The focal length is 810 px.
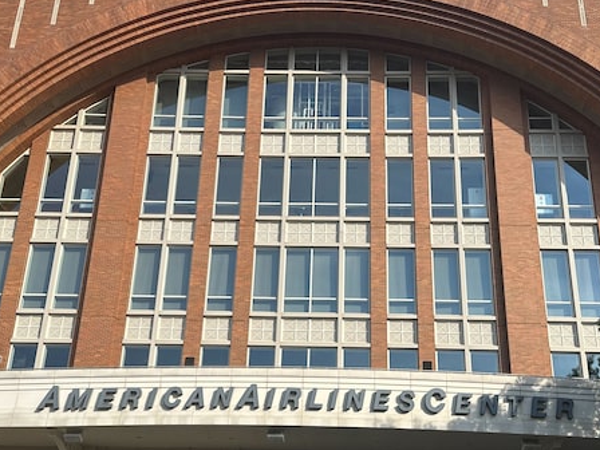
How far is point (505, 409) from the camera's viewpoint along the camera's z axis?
22614 millimetres

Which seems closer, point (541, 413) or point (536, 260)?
point (541, 413)

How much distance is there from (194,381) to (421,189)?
1145 cm

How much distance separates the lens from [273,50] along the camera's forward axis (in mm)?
33675

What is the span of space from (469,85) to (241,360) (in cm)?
1448

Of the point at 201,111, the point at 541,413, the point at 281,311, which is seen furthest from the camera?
the point at 201,111

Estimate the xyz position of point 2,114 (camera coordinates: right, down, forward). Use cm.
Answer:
(-1093, -403, 3017)

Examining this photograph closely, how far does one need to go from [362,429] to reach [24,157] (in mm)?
17633

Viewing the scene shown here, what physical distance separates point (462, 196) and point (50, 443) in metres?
16.5

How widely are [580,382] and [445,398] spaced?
4048mm

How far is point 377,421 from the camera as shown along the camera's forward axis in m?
22.3

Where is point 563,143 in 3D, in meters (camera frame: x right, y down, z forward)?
(10.00, -3.06, 30.80)

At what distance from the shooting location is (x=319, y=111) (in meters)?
32.1

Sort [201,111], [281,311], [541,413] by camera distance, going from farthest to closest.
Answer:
[201,111] > [281,311] > [541,413]

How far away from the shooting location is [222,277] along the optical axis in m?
28.4

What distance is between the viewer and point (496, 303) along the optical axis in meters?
27.3

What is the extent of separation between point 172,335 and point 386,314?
288 inches

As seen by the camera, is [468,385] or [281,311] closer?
[468,385]

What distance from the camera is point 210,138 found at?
31.2 meters

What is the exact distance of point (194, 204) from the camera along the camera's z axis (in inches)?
1182

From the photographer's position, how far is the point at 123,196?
96.8ft

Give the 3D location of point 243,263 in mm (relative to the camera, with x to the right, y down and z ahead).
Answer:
(-1993, 1349, 28367)
